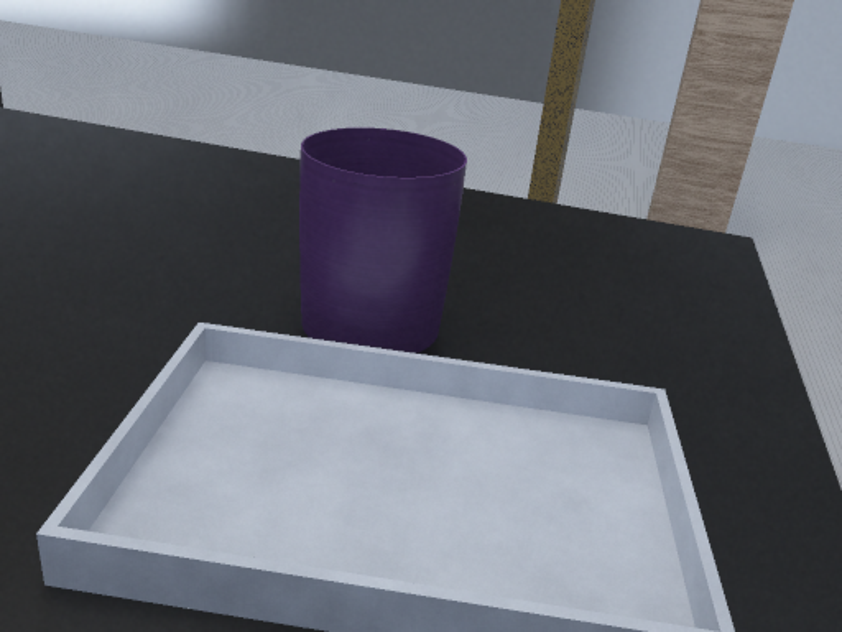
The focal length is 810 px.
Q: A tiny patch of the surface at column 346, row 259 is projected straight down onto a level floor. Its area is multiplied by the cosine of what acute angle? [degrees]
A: 88 deg
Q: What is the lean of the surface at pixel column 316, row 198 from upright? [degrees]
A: 1 deg
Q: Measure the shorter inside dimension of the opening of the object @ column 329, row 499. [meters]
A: 0.16 m
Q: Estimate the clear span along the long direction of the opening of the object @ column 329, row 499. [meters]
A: 0.25 m
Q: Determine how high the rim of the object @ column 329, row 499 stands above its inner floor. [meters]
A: 0.02 m
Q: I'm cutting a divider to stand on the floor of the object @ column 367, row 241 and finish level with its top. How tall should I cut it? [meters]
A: 0.11 m
